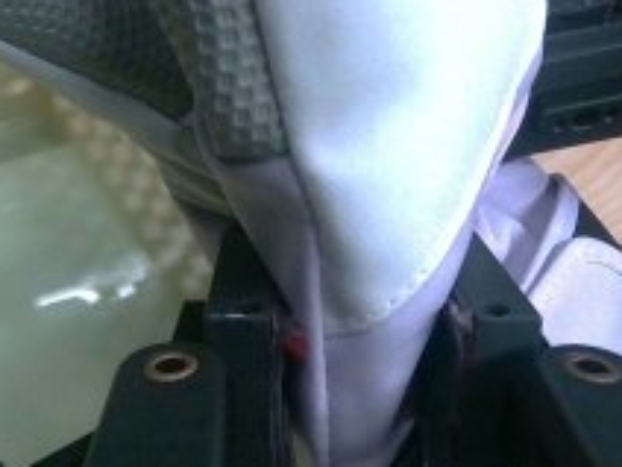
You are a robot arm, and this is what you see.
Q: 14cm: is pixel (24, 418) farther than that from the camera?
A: Yes.
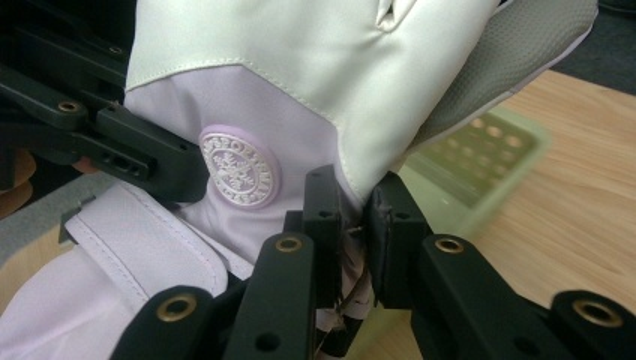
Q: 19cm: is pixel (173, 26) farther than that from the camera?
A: No.
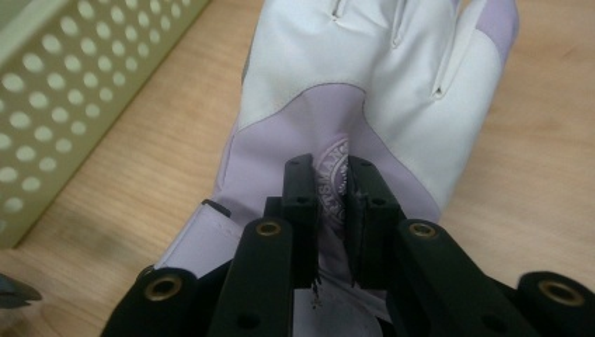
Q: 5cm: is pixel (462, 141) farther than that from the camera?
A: Yes.
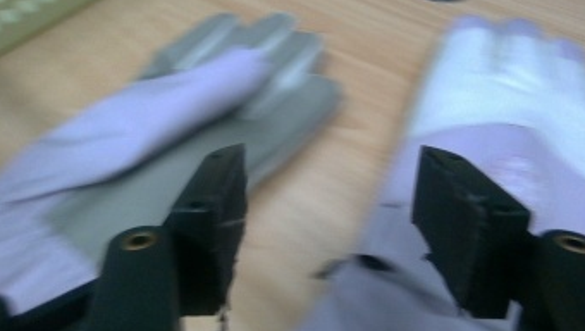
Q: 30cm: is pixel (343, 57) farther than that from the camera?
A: No.
